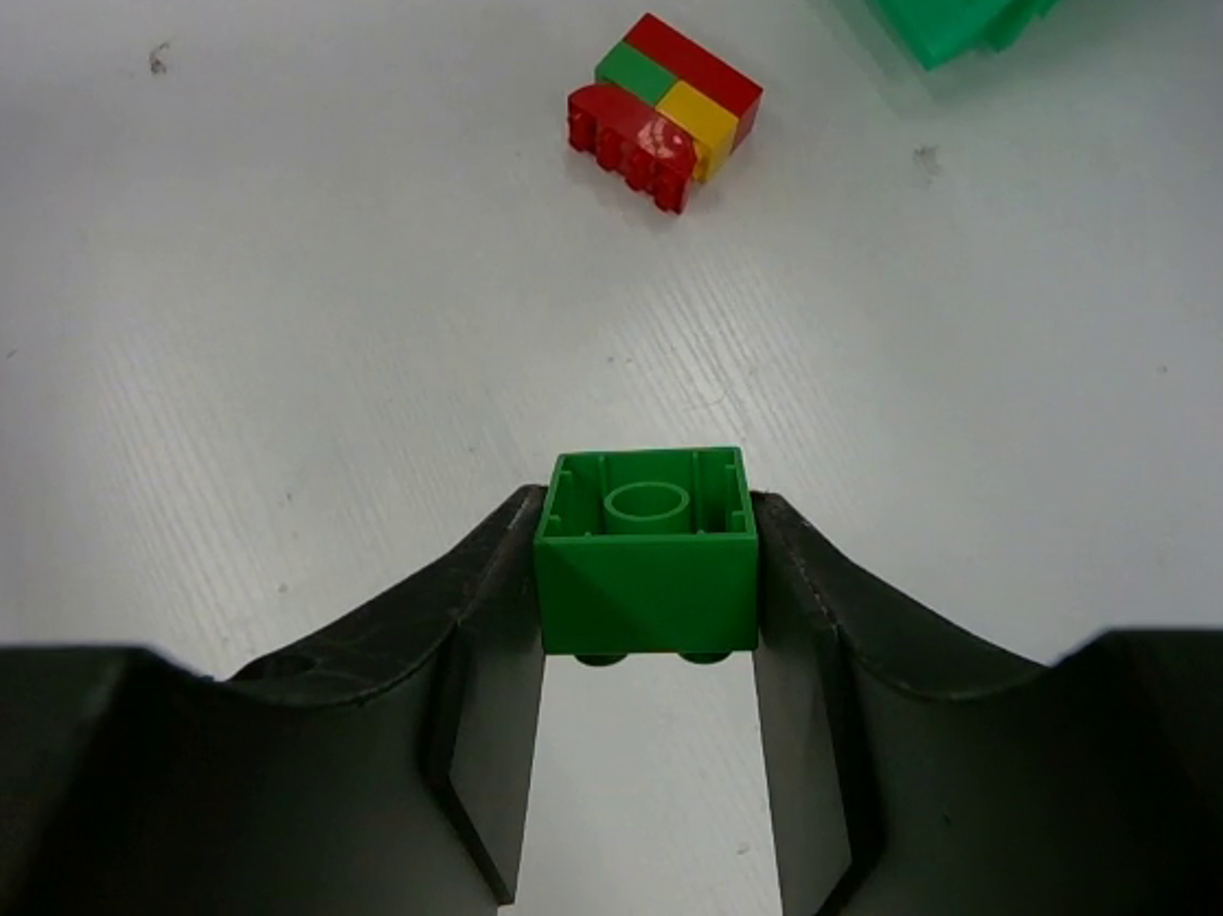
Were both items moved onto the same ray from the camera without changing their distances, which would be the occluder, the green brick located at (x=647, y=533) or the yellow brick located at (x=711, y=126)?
the green brick
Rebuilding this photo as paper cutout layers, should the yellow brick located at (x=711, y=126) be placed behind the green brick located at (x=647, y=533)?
yes
